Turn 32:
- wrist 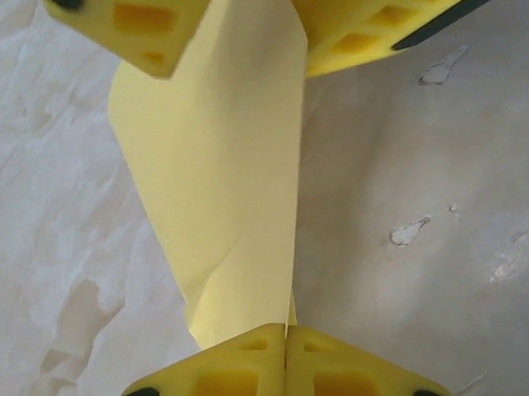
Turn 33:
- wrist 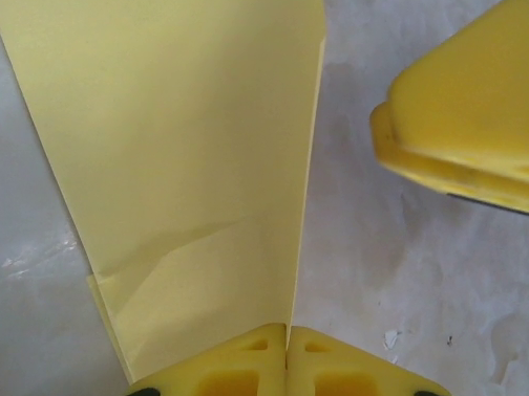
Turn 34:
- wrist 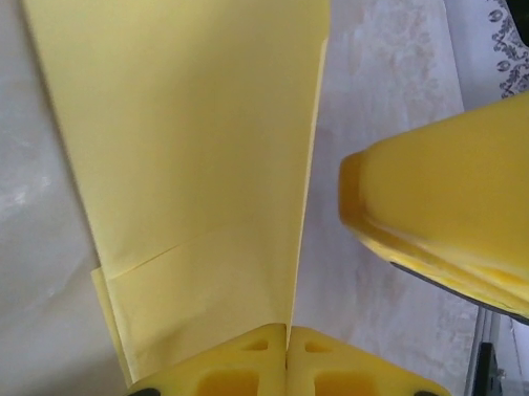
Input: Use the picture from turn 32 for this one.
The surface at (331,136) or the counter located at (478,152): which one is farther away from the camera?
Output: The surface at (331,136).
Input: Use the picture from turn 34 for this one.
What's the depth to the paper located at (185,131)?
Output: 4.1 inches.
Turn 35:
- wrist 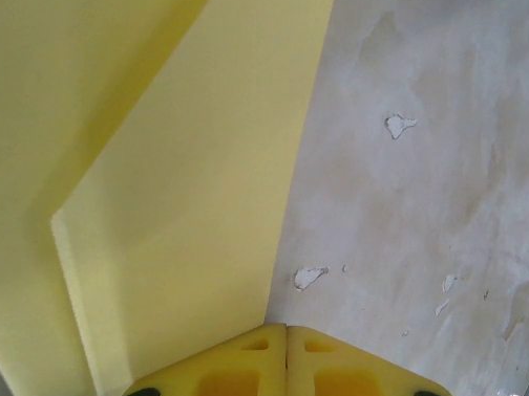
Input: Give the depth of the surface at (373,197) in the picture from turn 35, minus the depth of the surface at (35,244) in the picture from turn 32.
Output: -2.9 inches.
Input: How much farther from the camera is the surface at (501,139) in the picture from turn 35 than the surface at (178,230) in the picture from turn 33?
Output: 2.4 inches.
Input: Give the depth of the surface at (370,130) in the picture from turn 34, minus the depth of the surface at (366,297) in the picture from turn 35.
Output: 3.6 inches.
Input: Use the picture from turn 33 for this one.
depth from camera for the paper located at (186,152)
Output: 4.6 inches.
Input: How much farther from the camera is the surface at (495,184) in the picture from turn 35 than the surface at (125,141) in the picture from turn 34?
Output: 3.4 inches.
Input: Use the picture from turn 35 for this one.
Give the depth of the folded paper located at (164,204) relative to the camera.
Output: 2.6 inches.
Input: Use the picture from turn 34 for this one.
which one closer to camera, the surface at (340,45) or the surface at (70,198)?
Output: The surface at (70,198).
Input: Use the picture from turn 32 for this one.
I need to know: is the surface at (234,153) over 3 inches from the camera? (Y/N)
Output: Y.
